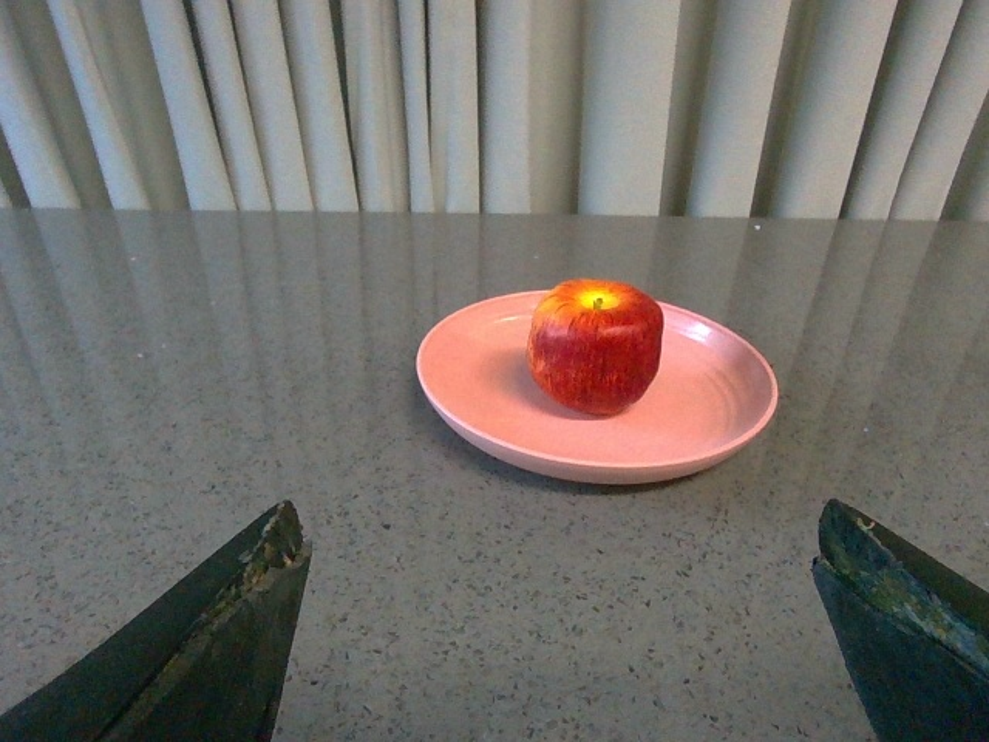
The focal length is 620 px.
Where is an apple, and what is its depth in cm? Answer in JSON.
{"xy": [595, 333], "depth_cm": 29.8}
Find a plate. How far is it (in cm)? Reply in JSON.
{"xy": [708, 402], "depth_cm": 34.8}
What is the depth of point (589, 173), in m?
0.712
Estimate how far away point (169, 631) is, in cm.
6.9
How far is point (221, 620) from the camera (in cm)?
7.3
